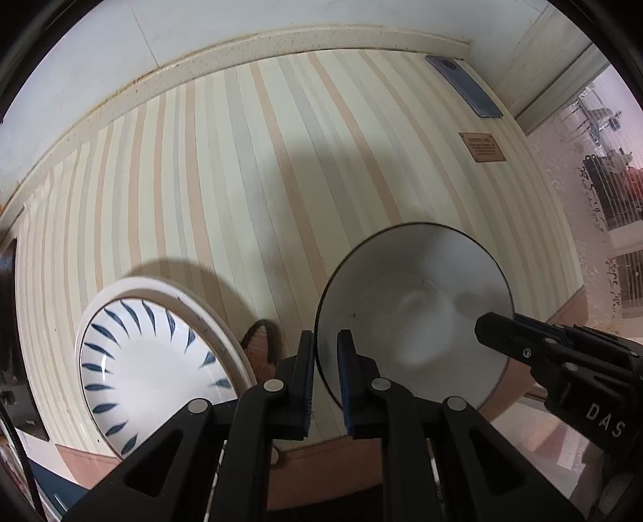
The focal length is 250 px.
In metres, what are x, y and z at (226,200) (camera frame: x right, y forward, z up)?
(-0.090, 0.212, 0.068)

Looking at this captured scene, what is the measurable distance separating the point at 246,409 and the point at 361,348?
0.329 ft

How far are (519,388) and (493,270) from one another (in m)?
0.22

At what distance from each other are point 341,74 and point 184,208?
0.26 m

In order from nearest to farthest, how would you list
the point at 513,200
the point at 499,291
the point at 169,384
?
the point at 499,291 < the point at 169,384 < the point at 513,200

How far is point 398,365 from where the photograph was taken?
149 mm

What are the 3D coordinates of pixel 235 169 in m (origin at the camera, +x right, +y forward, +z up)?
(-0.085, 0.217, 0.102)

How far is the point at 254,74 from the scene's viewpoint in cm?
23.9

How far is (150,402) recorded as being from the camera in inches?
6.47

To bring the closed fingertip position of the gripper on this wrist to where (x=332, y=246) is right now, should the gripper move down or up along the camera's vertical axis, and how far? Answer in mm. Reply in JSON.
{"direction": "up", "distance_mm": 58}

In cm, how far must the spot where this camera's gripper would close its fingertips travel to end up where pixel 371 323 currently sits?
3.5

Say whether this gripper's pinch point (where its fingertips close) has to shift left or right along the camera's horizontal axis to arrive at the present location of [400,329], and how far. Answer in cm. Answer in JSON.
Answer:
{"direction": "right", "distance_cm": 5.0}

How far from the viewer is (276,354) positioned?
19.6cm

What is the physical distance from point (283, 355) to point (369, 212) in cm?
14.8

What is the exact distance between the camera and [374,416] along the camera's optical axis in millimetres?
66

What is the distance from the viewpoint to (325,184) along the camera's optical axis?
0.723 feet

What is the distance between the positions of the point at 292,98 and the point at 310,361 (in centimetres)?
28.0

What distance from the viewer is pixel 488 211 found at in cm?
23.1

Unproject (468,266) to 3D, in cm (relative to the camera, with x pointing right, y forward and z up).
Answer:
(8.1, 11.9, 0.3)

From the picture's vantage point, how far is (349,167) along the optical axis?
0.738ft

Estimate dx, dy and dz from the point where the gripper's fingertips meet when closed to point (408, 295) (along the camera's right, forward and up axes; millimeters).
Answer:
(54, 17, 21)

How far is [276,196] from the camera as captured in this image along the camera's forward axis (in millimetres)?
216

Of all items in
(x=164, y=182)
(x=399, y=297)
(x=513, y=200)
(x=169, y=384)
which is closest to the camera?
(x=399, y=297)

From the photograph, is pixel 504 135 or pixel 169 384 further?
pixel 504 135

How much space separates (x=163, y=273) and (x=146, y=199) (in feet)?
0.29

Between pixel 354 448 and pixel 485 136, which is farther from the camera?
pixel 485 136

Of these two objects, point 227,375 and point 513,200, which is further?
point 513,200
